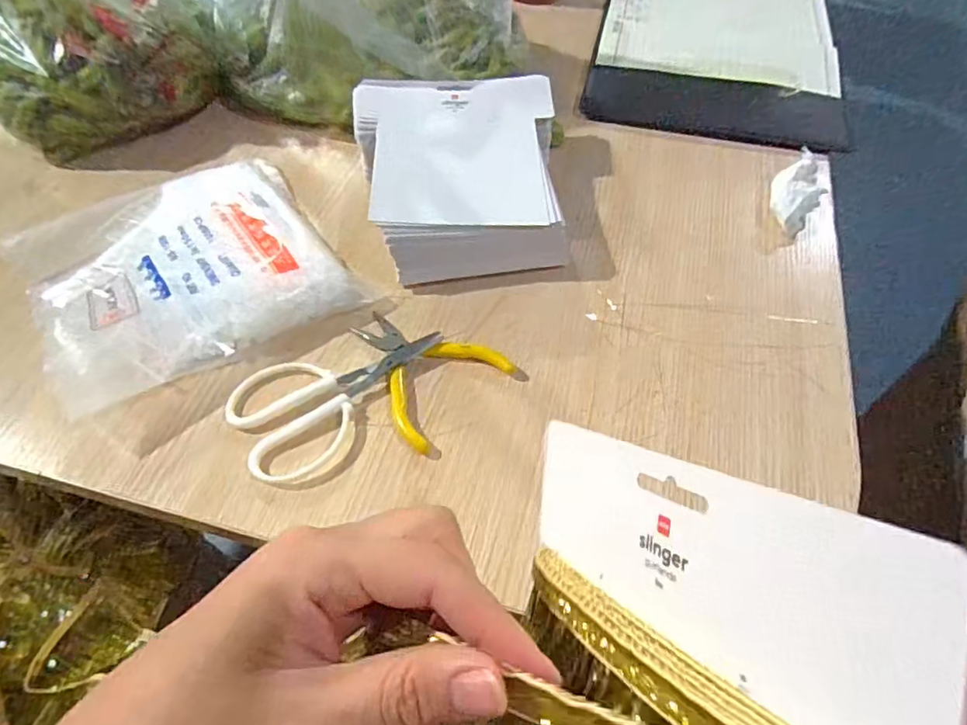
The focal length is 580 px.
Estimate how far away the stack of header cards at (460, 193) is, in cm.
47.7
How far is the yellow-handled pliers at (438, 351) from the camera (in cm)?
39.7
